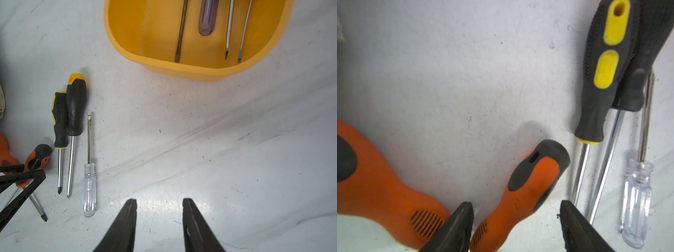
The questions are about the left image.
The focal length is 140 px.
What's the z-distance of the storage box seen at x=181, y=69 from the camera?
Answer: 13.0 centimetres
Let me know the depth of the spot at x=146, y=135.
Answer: 20.2 centimetres
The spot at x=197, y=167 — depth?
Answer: 19.1 centimetres
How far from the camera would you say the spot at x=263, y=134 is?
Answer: 17.9 centimetres
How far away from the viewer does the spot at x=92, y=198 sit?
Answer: 21.3 centimetres
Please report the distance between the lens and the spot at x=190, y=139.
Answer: 19.3 centimetres
